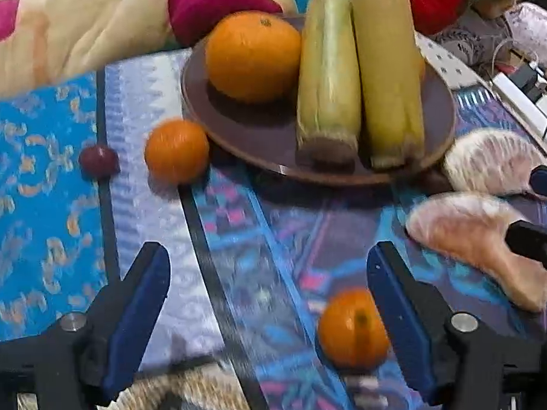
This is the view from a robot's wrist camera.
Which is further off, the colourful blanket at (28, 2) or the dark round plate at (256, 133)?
The colourful blanket

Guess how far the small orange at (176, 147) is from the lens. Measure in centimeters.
19.2 cm

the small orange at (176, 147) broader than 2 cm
Yes

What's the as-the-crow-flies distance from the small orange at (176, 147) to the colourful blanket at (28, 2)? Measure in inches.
16.1 in

